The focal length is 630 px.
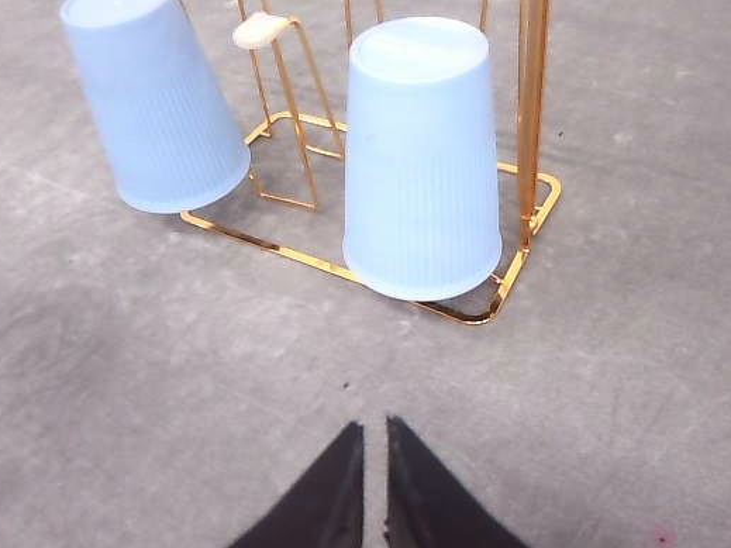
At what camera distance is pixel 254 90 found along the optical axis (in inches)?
21.03

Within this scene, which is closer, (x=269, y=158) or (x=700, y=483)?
(x=700, y=483)

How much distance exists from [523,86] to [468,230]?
0.072 metres

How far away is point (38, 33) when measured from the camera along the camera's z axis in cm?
66.3

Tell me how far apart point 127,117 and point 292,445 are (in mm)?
192

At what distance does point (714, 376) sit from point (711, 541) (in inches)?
3.22

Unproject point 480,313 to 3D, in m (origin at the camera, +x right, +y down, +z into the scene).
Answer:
(0.064, 0.022, 0.350)

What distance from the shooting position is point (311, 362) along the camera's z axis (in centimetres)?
34.3

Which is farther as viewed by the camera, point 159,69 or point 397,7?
point 397,7

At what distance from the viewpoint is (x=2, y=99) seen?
22.90 inches

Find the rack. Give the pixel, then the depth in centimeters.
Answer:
(517, 257), 36.8 centimeters

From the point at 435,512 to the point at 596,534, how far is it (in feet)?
0.696

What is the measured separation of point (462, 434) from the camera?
11.95 inches

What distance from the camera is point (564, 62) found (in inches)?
19.69

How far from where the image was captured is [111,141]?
1.183 feet

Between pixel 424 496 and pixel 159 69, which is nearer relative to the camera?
pixel 424 496

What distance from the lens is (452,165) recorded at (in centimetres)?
26.8

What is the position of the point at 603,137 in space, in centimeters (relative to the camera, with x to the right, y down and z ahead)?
(16.2, -9.3, 43.5)
